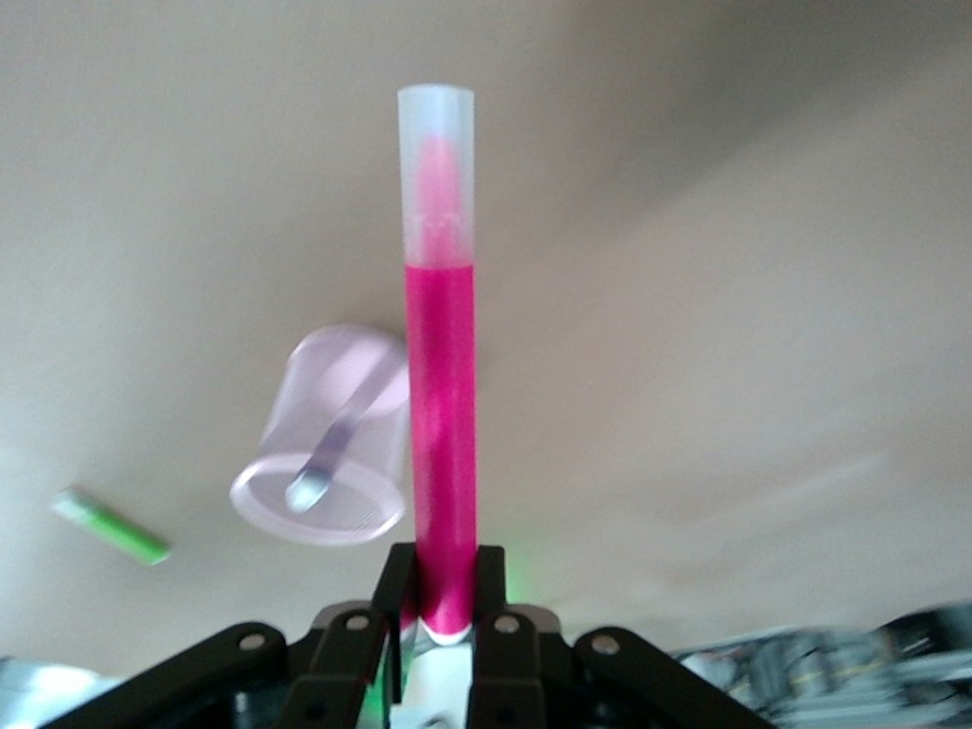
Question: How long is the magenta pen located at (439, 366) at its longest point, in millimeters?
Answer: It measures roughly 131 millimeters.

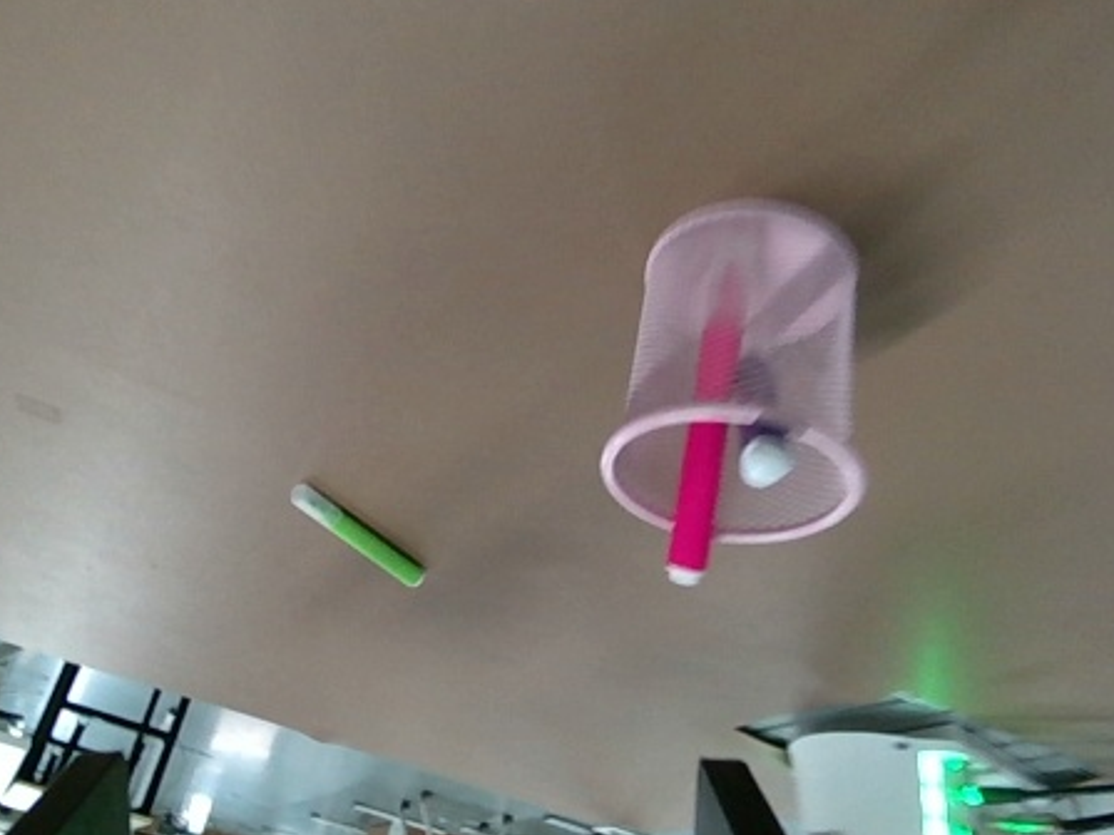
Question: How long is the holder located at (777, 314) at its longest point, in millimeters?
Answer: It measures roughly 125 millimeters.

